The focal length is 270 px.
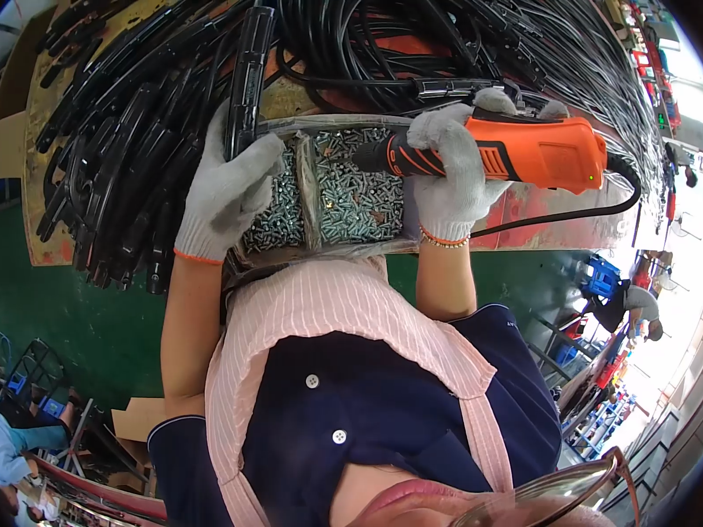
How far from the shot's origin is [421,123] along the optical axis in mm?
182

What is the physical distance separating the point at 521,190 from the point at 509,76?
240 millimetres

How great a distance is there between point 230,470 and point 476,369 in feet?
0.680

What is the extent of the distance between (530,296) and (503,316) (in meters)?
1.924

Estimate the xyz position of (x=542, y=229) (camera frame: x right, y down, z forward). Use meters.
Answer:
(0.465, -0.079, 0.535)

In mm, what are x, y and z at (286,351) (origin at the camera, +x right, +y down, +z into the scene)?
(-50, 69, 199)

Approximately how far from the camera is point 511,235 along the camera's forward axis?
19.65 inches

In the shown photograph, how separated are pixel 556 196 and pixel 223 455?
762mm

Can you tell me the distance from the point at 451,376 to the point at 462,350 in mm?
47

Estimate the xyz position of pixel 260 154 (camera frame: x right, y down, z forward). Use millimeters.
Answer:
(-74, -90, 201)

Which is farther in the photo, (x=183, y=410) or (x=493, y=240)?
(x=493, y=240)

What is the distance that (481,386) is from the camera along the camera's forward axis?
18.0 cm

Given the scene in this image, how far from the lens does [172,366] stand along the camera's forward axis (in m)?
0.235

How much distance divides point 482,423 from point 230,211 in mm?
270

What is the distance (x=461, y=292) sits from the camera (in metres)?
0.307

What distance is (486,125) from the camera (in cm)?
14.9

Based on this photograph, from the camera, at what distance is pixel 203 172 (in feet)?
0.684

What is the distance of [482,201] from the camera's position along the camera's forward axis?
0.624 feet

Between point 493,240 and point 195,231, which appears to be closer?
point 195,231

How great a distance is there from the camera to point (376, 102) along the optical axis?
0.963ft
